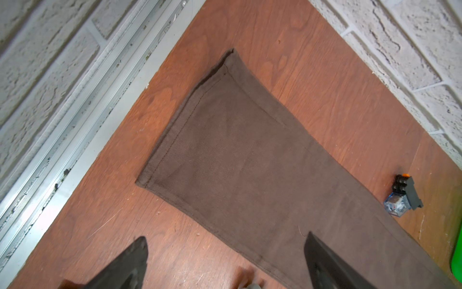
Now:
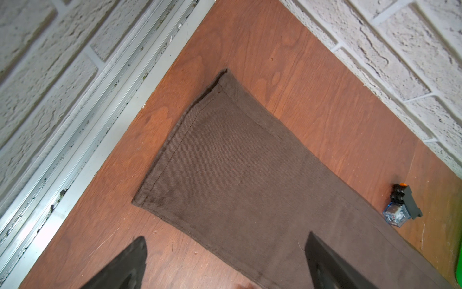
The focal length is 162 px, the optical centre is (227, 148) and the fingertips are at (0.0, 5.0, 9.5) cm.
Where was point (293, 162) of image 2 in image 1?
[296, 149]
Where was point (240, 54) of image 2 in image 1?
[247, 35]
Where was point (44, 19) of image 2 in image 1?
out of view
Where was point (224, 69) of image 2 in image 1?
[230, 49]
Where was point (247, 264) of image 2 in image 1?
[247, 247]
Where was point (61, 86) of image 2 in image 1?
[62, 62]
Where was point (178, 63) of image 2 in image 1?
[182, 43]
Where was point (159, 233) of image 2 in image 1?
[162, 214]
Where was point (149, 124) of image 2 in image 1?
[152, 105]
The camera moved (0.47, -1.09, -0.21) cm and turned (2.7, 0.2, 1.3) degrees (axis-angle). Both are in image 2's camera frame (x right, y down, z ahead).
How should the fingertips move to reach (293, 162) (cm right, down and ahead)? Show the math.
Same point in image 1: (296, 149)
Lens distortion: small
With the camera's turn undone = (296, 149) rotated by (-2.7, -0.2, -1.3) degrees = (296, 155)
Disparity in y = 155 - 162 = -7 px, too small to triangulate
Depth by eye: about 28.4 cm
Right of the camera: about 11.5 cm
Down from the camera: about 2.3 cm
Offset = (right, down, depth) - fingertips = (11.5, 2.3, 28.4) - (0.0, 5.0, 9.5) = (11.5, -2.7, 18.9) cm
If I closed now, would that point be between the fingertips? no
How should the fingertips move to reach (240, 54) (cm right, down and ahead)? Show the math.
Same point in image 1: (247, 35)
Lens distortion: small
With the camera's turn undone = (247, 35) rotated by (-2.7, -0.2, -1.3) degrees = (243, 46)
Disparity in y = 46 - 54 = -8 px, too small to triangulate
Depth by eye: about 27.0 cm
Right of the camera: about 2.2 cm
Down from the camera: about -14.8 cm
Offset = (right, down, depth) - fingertips = (2.2, -14.8, 27.0) - (0.0, 5.0, 9.5) = (2.2, -19.8, 17.5) cm
If I closed now, would that point be between the fingertips? no
